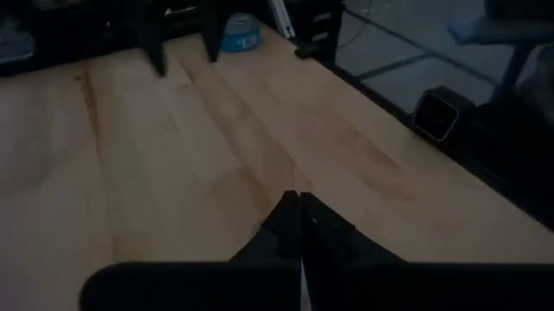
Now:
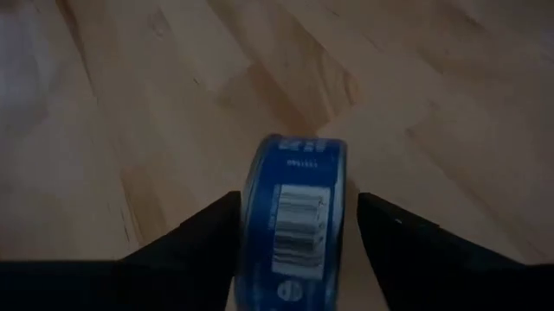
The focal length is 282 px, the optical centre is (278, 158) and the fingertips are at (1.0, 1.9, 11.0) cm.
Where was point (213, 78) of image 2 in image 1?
[207, 173]
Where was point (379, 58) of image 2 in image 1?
[332, 173]
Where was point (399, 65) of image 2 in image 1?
[345, 180]
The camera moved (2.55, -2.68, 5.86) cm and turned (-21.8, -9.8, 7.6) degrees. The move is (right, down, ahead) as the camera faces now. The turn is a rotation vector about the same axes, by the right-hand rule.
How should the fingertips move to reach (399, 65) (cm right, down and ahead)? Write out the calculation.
Match in image 1: (345, 180)
Lens distortion: small, but the point shifts too little to triangulate reliably
Estimated depth ≈ 19.5 cm
Right of the camera = (x − centre x) × depth ÷ focal length = (399 − 278) × 19.5 ÷ 282 = 8.4 cm
Down from the camera = (y − centre y) × depth ÷ focal length = (65 − 158) × 19.5 ÷ 282 = -6.4 cm
From the fingertips = (right, down, depth) − fingertips = (8.4, -6.4, 19.5) − (1.0, 1.9, 11.0) = (7.4, -8.3, 8.5) cm
Between the fingers? no
